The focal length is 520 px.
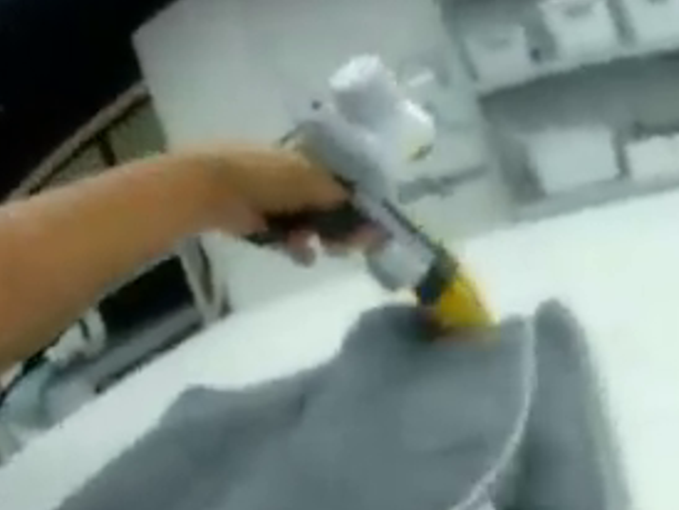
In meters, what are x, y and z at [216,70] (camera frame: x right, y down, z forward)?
(-0.696, -1.105, 2.876)

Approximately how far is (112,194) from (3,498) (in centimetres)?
43.0

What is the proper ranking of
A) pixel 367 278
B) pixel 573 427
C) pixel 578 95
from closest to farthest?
pixel 573 427 → pixel 367 278 → pixel 578 95

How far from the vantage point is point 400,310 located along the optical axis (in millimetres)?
367

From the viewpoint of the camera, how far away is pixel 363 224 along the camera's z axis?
34.4cm

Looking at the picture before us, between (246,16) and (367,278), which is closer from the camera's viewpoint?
(367,278)

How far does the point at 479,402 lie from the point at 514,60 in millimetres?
2223

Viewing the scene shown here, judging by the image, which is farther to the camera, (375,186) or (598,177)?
(598,177)

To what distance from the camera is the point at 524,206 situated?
7.083 ft

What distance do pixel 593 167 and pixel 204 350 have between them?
6.455 feet

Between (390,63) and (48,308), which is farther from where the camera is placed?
(390,63)

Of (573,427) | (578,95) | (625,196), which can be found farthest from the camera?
(578,95)

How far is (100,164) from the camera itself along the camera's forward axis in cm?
394.1

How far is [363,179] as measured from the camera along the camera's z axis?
33.1 cm

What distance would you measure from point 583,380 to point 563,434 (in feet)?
0.154

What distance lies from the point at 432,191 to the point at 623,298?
8.134 feet

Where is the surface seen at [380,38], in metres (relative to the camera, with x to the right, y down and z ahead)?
(0.203, -1.235, 2.770)

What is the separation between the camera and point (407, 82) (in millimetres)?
2762

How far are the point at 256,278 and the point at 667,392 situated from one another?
2.845 metres

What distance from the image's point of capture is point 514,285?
1.719 feet

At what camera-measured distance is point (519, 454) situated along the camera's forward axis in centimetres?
18.2

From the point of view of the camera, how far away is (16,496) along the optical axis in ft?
1.503

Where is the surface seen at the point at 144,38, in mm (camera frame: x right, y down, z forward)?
(-1193, -1440, 2972)
